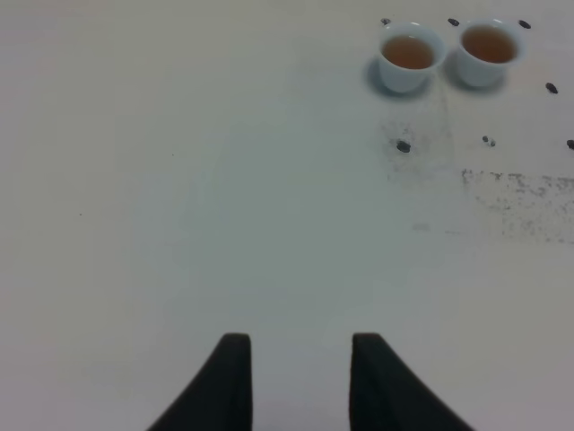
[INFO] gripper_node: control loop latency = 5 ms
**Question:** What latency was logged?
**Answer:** The logged control loop latency was 5 ms.

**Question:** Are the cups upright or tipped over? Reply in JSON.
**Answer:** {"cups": "upright"}

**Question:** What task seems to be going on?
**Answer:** The gripper may be about to reach for one of the small white cups, though it isn't holding anything yet.

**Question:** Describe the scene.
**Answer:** A pale, mostly bare surface with dark specks and worn marks on its right side is seen from above. Two small white cups holding a brown liquid or with brown insides sit side by side near the top right. Two dark gripper fingers reach in from the bottom edge.

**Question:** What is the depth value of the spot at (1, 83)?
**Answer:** about 0.443 m

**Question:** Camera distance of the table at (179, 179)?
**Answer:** about 0.411 m

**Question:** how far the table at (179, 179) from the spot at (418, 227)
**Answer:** about 0.183 m

